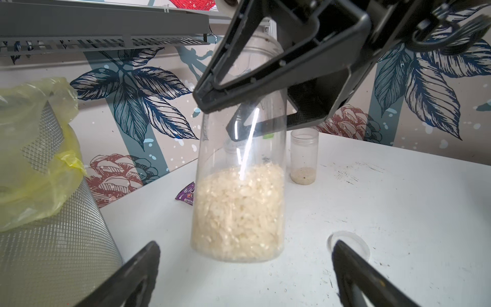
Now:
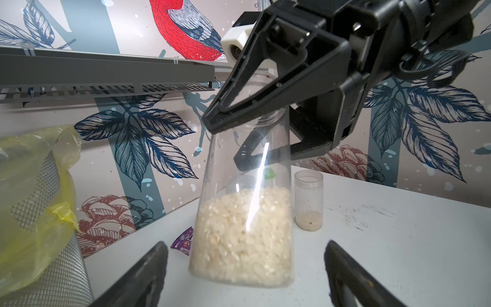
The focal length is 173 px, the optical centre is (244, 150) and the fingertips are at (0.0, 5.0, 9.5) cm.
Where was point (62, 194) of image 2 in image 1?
[67, 144]
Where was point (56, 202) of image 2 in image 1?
[62, 150]
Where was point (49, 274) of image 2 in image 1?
[68, 210]
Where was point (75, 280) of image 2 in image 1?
[92, 218]
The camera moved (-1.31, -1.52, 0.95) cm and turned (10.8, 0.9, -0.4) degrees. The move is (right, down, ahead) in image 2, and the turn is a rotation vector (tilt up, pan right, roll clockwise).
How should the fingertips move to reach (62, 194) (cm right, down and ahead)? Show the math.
In image 1: (67, 144)
Lens distortion: small, but non-square pixels can throw off triangulation
Depth by eye ≈ 18.9 cm
Right of the camera ≈ -20.0 cm
Down from the camera ≈ 4.6 cm
Offset = (right, down, depth) - fingertips = (-20.0, 4.6, 18.9) - (0.0, 5.0, 9.5) = (-20.0, -0.4, 9.4) cm
Would the fingertips close on that exact spot? no
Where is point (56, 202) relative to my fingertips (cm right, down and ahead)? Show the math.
In image 1: (62, 150)
Lens distortion: small, but non-square pixels can throw off triangulation
Depth by eye ≈ 17.7 cm
Right of the camera ≈ -19.3 cm
Down from the camera ≈ 5.1 cm
Offset = (right, down, depth) - fingertips = (-19.3, 5.1, 17.7) - (0.0, 5.0, 9.5) = (-19.3, 0.1, 8.2) cm
Would the fingertips close on that exact spot? no
